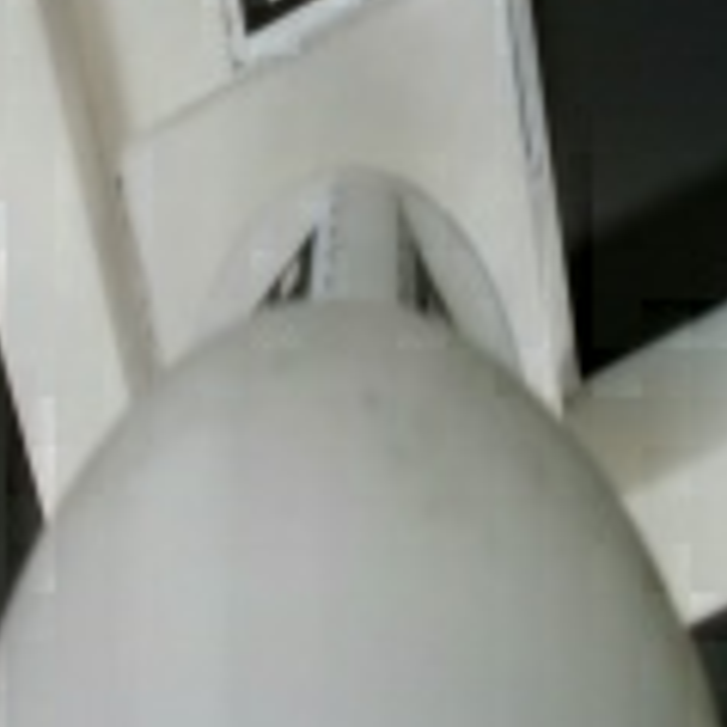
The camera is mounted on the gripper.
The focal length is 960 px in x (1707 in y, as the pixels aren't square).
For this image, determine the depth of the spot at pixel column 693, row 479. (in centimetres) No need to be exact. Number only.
19
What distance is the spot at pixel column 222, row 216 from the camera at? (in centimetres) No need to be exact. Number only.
14
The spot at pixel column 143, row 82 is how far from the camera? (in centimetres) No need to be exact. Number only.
18
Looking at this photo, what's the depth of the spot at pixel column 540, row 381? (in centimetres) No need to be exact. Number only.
15
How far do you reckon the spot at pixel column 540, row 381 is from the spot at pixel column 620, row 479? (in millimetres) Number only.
50
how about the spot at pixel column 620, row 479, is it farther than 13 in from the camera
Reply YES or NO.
NO
